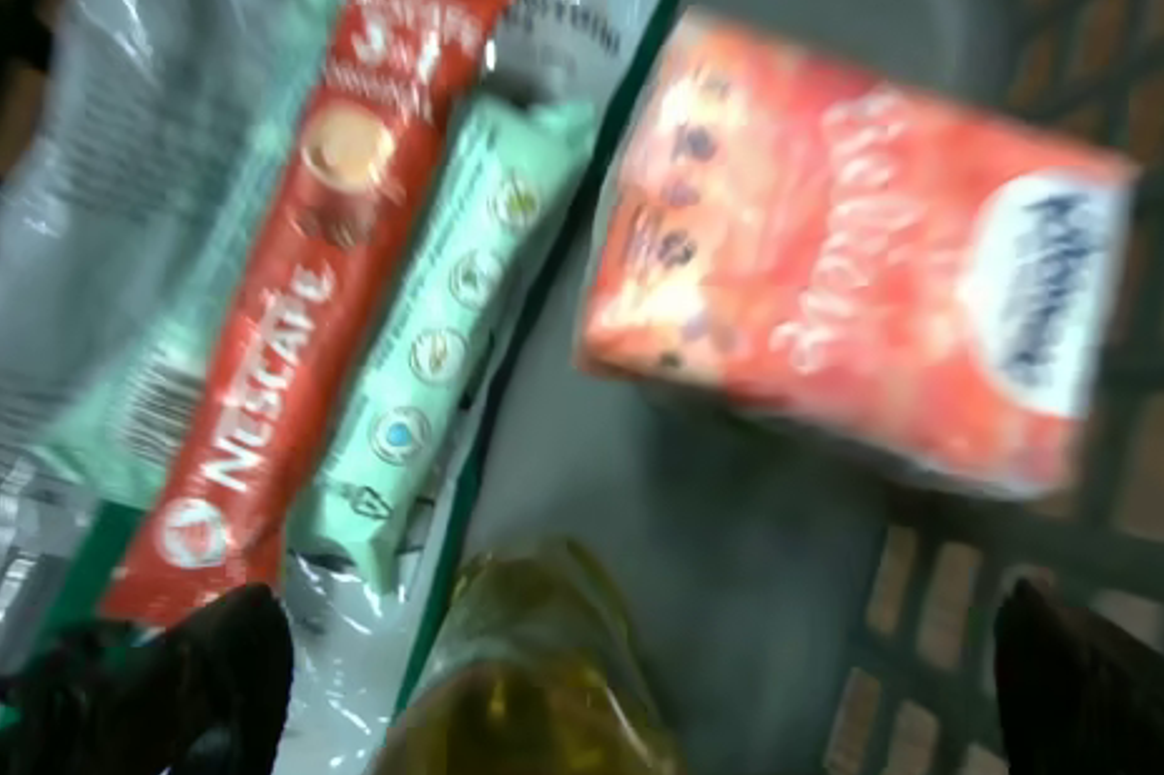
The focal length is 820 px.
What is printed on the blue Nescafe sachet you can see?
The Nescafe sachet is red, not blue, and it has a picture of a cup along with the brand name.

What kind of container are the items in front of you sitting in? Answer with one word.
Basket

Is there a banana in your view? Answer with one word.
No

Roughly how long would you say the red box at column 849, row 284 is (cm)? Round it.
7

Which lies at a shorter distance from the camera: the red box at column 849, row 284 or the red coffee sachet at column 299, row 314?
red box

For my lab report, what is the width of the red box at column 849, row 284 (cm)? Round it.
5

